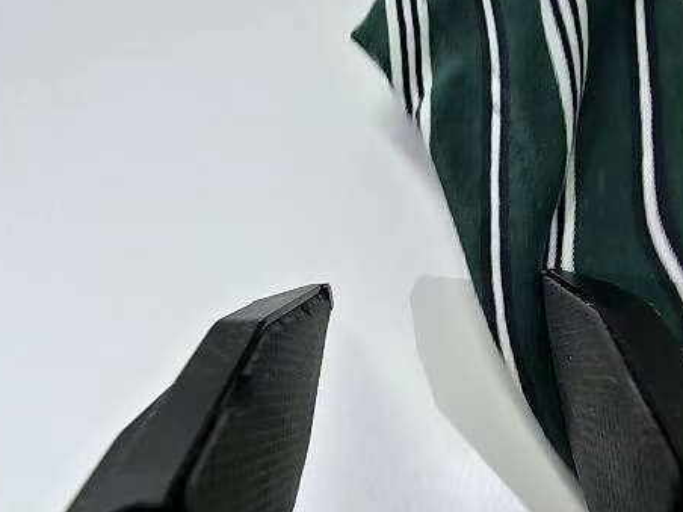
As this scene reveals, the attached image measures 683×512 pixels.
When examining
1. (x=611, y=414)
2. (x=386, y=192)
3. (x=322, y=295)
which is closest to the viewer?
(x=611, y=414)

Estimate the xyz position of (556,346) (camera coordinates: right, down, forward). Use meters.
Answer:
(0.040, 0.017, 0.081)

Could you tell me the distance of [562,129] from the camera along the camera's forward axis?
100mm

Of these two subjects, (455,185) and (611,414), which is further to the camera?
(455,185)

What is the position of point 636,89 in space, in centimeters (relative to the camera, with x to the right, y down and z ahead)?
(6.5, -3.7, 9.5)

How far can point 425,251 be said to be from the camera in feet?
0.40

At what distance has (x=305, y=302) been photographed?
0.09 m

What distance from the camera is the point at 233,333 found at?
0.07 m

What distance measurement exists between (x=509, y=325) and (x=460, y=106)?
0.06 m

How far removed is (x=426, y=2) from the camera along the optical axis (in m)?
0.13

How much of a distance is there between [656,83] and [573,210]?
0.03 meters

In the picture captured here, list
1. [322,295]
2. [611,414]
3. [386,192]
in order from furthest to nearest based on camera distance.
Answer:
[386,192] → [322,295] → [611,414]

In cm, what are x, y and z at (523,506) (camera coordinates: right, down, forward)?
(3.9, 5.4, 9.2)

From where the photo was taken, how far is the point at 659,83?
0.303 ft

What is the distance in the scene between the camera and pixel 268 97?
0.590 ft

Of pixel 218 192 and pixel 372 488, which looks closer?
pixel 372 488

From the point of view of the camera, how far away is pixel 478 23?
4.72 inches

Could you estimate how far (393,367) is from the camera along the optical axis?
0.12 m

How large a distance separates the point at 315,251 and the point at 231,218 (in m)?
0.04

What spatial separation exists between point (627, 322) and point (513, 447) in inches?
1.90

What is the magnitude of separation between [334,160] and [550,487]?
0.364 feet

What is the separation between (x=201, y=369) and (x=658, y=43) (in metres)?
0.11

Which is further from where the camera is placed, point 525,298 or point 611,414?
point 525,298
